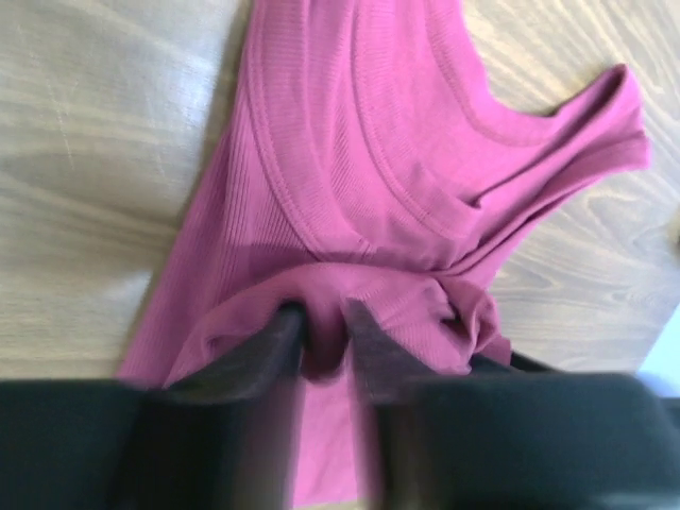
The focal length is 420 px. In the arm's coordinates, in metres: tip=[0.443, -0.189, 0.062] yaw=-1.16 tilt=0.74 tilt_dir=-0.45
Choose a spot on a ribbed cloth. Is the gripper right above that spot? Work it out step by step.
Ribbed cloth: pixel (372, 177)
Going straight down, the gripper lands at: (283, 272)
Error right in the picture ≈ 0.047 m
Error up in the picture ≈ 0.033 m
Picture right, in the arm's axes = (cos(yaw), sin(yaw)) = (cos(-1.16), sin(-1.16)) = (0.399, -0.917)
Picture up, in the arm's axes = (-sin(yaw), cos(yaw)) = (0.917, 0.399)
Move = error right × picture right + error up × picture up = 0.047 × (0.399, -0.917) + 0.033 × (0.917, 0.399) = (0.049, -0.030) m
Target = tip + move = (0.443, -0.189) + (0.049, -0.030) = (0.492, -0.219) m
Distance to move = √(0.049² + (-0.030)²) = 0.057 m
Lined up (within 0.02 m)? 0.057 ≥ 0.02, so no
